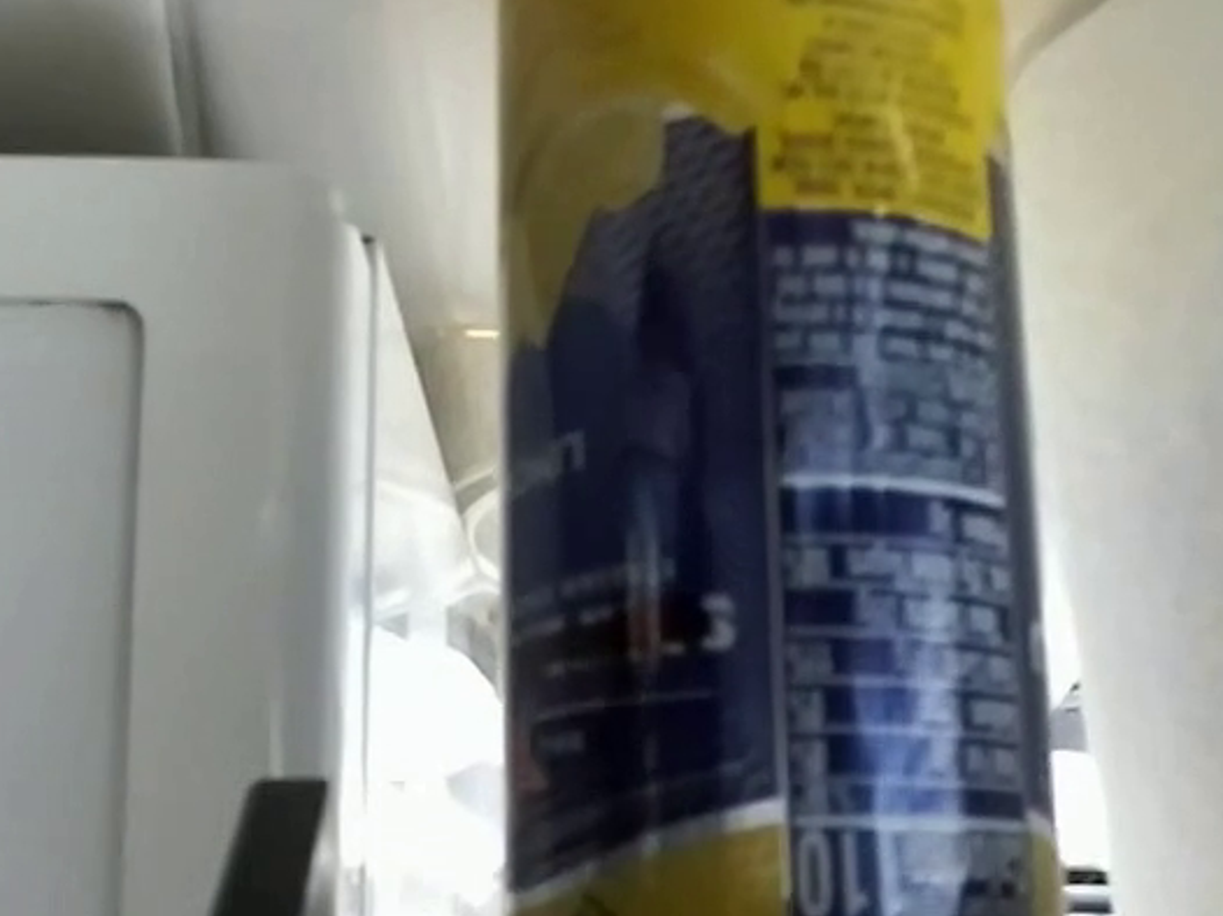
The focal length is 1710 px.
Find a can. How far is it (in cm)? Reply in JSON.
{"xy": [782, 840], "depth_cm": 15.2}
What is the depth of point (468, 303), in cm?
29.4
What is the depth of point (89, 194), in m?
0.21
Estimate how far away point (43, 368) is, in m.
0.21
